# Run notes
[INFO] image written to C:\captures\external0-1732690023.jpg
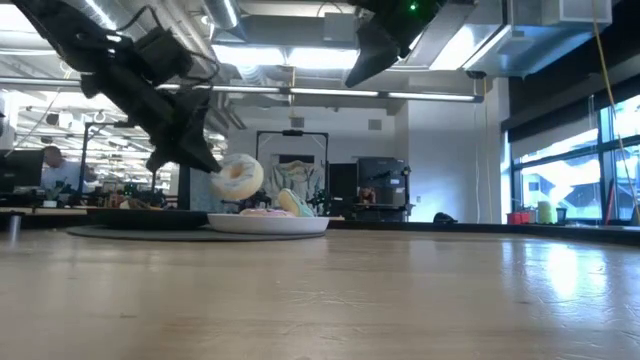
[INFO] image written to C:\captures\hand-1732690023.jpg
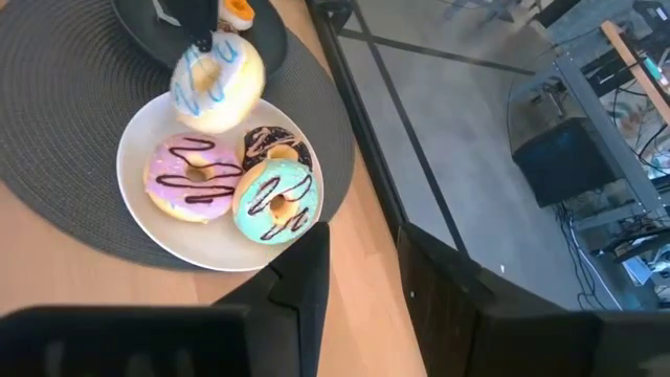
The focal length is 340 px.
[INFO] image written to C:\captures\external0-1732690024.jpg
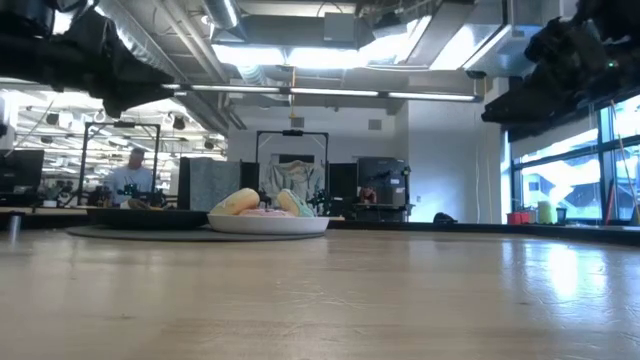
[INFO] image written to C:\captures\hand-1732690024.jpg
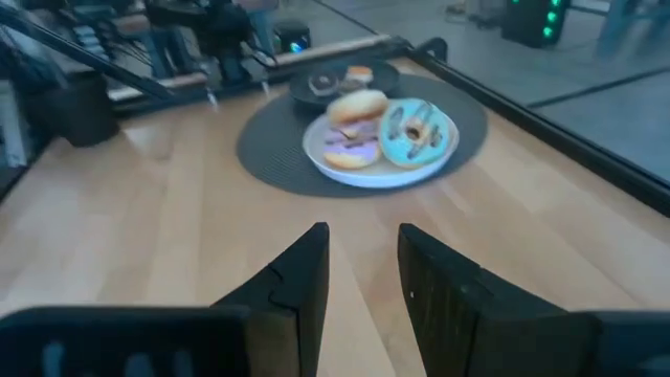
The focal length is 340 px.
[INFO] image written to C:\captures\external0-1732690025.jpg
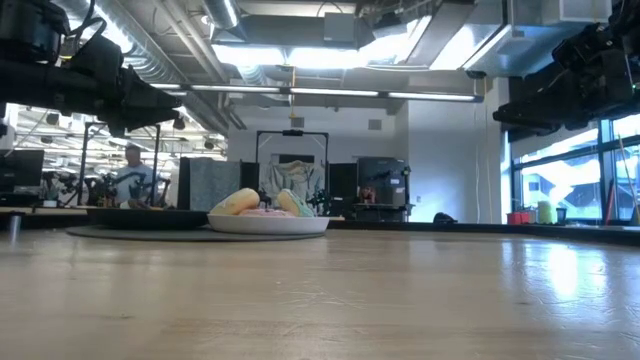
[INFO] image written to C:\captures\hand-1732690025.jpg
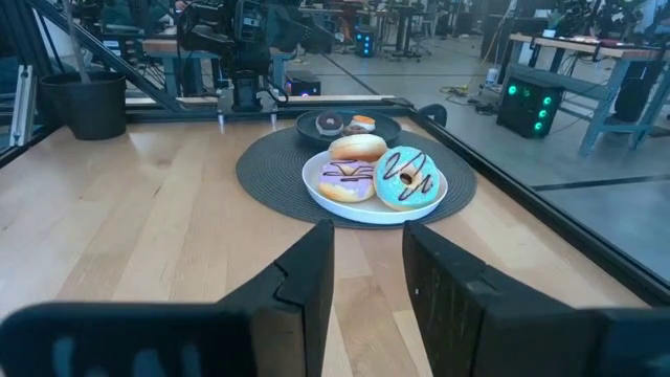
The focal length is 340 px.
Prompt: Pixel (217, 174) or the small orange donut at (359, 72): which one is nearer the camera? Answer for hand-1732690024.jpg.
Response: pixel (217, 174)

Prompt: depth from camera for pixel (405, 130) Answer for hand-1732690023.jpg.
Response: 2.09 m

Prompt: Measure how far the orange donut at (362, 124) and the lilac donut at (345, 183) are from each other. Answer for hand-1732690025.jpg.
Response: 0.25 m

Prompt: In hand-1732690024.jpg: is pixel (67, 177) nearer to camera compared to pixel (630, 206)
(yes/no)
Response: no

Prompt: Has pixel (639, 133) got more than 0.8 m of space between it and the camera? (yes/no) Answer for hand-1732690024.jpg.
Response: yes

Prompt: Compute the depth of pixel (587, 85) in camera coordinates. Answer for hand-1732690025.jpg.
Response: 3.10 m

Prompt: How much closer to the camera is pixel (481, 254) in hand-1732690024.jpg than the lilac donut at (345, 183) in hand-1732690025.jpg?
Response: 0.12 m

